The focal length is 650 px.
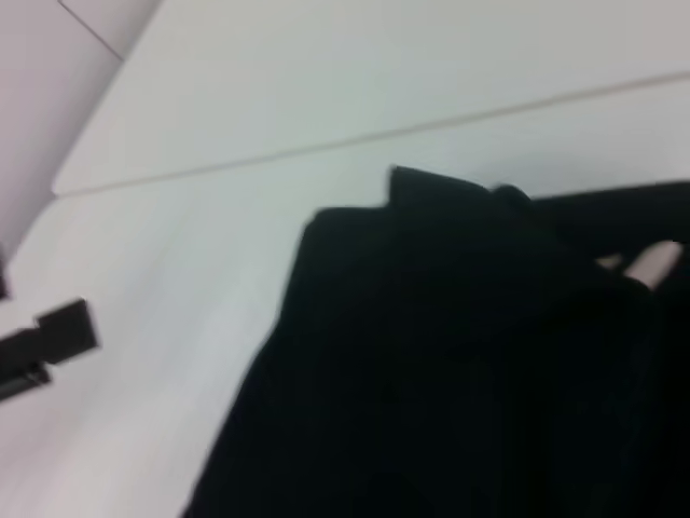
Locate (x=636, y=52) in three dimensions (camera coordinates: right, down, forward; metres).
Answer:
(0.133, -0.097, 0.308)

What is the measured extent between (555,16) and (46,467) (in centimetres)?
39.5

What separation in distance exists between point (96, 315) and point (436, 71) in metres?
0.288

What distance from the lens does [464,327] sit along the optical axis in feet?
0.854

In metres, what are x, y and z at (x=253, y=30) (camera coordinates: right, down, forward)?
(-0.087, -0.204, 0.581)

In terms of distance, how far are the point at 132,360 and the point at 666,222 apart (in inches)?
12.37

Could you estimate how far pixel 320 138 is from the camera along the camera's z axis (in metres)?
0.425

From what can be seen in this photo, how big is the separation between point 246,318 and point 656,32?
0.252 m

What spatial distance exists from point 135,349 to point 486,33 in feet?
0.946

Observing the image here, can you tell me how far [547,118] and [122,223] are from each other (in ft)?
1.145

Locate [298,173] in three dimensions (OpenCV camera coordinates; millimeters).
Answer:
(-35, -56, 419)

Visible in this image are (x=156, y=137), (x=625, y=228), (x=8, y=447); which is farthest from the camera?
(x=156, y=137)

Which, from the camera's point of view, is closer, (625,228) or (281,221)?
(625,228)

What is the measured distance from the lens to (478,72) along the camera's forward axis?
368mm

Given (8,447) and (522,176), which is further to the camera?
(8,447)

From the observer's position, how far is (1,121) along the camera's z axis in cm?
65.4

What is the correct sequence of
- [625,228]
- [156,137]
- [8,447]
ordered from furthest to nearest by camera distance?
[156,137], [8,447], [625,228]

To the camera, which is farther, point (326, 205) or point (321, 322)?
point (326, 205)

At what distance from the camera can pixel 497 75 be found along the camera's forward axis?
35.7 cm

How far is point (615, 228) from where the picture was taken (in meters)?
0.258

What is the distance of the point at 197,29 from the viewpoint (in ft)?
2.176

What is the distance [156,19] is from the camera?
2.500 ft

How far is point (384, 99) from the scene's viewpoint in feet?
1.336
